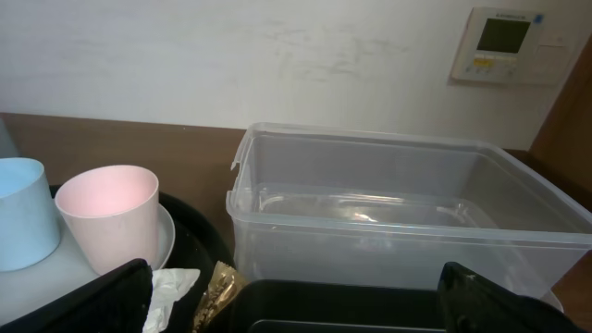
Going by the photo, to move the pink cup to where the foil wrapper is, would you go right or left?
Right

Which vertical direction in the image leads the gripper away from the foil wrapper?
Up

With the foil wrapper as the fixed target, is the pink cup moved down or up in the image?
Down

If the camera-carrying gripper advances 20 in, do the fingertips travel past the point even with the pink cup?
Yes

